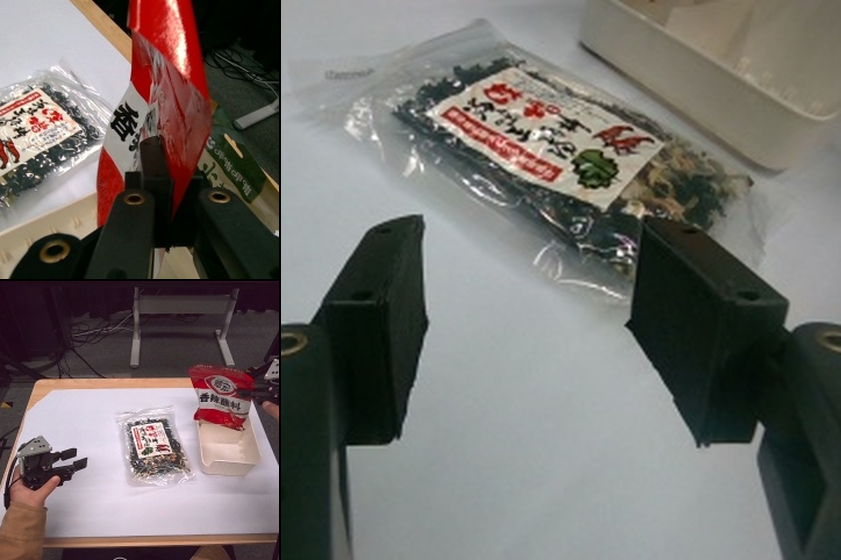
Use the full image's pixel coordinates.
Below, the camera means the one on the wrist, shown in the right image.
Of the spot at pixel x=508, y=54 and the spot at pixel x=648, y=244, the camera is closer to the spot at pixel x=648, y=244.
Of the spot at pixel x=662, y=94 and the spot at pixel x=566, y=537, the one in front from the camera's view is the spot at pixel x=566, y=537.
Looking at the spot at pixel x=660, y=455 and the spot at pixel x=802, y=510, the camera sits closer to the spot at pixel x=802, y=510.
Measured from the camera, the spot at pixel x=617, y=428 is 21.9 cm away.
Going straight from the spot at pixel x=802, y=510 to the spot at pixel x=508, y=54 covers 37.1 cm.
